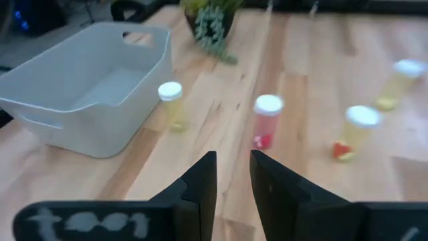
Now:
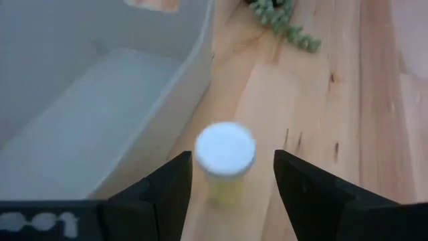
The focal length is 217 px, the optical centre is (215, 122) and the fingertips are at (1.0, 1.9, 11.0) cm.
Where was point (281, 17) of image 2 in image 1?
[216, 47]
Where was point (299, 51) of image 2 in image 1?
[227, 64]
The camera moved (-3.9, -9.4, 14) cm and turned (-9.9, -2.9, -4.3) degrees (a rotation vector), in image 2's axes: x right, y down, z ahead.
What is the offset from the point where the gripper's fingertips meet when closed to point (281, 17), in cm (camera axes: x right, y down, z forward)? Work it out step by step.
In image 1: (216, 47)
Lens distortion: small
Without the rotation = (216, 47) rotated by (9.9, 2.9, 4.3) degrees = (235, 2)
Disparity in x = 235 - 281 = -46 px
Pixels from centre = 235 - 215 = 20 px
Depth = (focal length * move right - pixels from centre * move ahead) / disparity = (217 * (-3.9) - 20 * 14) / (-46) = (-846.3 - 280) / (-46) = -1126.3 / (-46) = 24.5 cm
Right of the camera = (x - centre x) * depth / focal length = (281 - 215) * 24.5 / 217 = 7.5 cm
Down from the camera = (y - centre y) * depth / focal length = (17 - 122) * 24.5 / 217 = -11.9 cm
Offset = (right, down, depth) - fingertips = (7.5, -11.9, 24.5) - (1.0, 1.9, 11.0) = (6.5, -13.8, 13.5) cm
Would the fingertips close on that exact spot? no
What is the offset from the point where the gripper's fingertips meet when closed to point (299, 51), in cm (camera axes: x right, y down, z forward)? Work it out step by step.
In image 1: (227, 64)
Lens distortion: small
Without the rotation = (227, 64) rotated by (9.9, 2.9, 4.3) degrees = (245, 23)
Disparity in x = 245 - 299 = -54 px
Pixels from centre = 245 - 215 = 30 px
Depth = (focal length * move right - pixels from centre * move ahead) / disparity = (217 * (-3.9) - 30 * 14) / (-54) = (-846.3 - 420) / (-54) = -1266.3 / (-54) = 23.4 cm
Right of the camera = (x - centre x) * depth / focal length = (299 - 215) * 23.4 / 217 = 9.1 cm
Down from the camera = (y - centre y) * depth / focal length = (51 - 122) * 23.4 / 217 = -7.7 cm
Offset = (right, down, depth) - fingertips = (9.1, -7.7, 23.4) - (1.0, 1.9, 11.0) = (8.1, -9.6, 12.4) cm
Would the fingertips close on that exact spot? no
